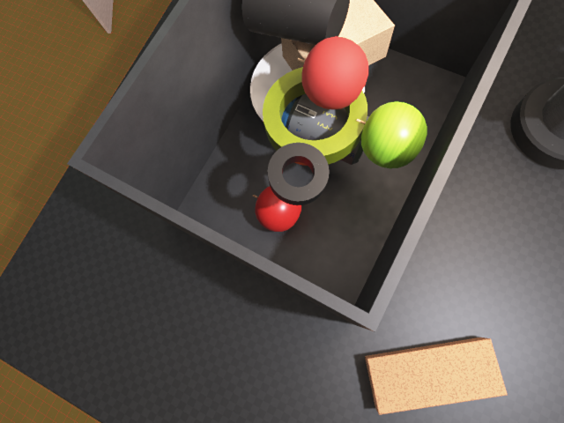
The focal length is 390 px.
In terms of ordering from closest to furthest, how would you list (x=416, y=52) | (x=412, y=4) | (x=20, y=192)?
(x=412, y=4) < (x=416, y=52) < (x=20, y=192)

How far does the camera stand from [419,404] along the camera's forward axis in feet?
1.427

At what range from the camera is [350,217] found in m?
0.527

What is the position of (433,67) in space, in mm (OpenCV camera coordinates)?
(225, -214, 572)

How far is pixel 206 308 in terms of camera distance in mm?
519

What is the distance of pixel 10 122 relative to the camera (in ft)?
5.330

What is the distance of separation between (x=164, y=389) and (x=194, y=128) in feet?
1.117

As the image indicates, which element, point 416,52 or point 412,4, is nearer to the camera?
point 412,4

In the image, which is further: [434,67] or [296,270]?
[434,67]

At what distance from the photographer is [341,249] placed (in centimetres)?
51.7

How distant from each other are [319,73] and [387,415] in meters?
0.399

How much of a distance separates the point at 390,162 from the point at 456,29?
0.245m

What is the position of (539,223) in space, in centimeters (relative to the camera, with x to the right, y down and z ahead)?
(33.6, 1.5, 50.2)

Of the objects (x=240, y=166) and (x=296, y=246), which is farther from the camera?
(x=240, y=166)

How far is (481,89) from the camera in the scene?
32.3 cm

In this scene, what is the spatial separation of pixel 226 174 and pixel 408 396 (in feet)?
1.211

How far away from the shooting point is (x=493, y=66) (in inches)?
12.87

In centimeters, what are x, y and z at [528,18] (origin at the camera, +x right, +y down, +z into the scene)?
(37.1, -29.0, 58.0)

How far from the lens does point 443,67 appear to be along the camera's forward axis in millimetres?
567

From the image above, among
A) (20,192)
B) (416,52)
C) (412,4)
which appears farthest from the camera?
(20,192)

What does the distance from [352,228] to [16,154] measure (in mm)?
1608

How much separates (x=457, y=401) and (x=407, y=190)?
26.1cm

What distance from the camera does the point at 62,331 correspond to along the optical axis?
0.532m
